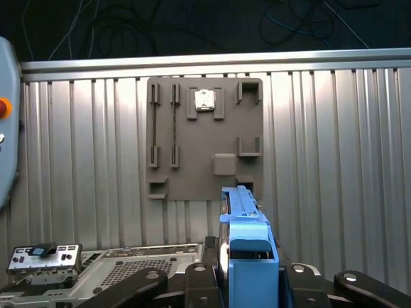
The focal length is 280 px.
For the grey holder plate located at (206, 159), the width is 19.9 centimetres.
